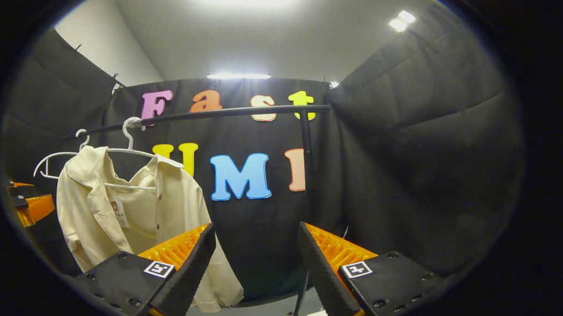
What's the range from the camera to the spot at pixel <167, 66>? 80.0 inches.
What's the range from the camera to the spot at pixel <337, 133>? 43.2 inches.
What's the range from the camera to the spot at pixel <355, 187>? 35.7 inches.
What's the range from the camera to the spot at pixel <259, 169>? 39.3 inches.
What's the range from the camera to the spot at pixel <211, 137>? 39.2 inches.
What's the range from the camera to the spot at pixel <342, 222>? 37.9 inches.
